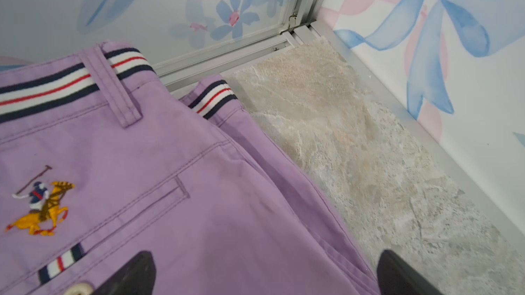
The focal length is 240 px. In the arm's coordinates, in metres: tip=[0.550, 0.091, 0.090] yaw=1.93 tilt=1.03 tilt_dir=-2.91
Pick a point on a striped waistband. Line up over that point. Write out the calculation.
Striped waistband: at (25, 102)
Spot straight below the gripper: (247, 265)
Offset right in the picture ≈ -0.136 m
Offset up in the picture ≈ 0.076 m
Picture right, in the arm's axes = (cos(yaw), sin(yaw)) = (cos(1.93), sin(1.93)) = (-0.352, 0.936)
Picture up, in the arm's axes = (-sin(yaw), cos(yaw)) = (-0.936, -0.352)
Move = offset right × picture right + offset up × picture up = -0.136 × (-0.352, 0.936) + 0.076 × (-0.936, -0.352) = (-0.023, -0.154) m
New position = tip + move = (0.550, 0.091) + (-0.023, -0.154) = (0.527, -0.063) m
Length of the move = √((-0.023)² + (-0.154)²) = 0.156 m
Lined up already (within 0.02 m)? 0.156 ≥ 0.02, so no
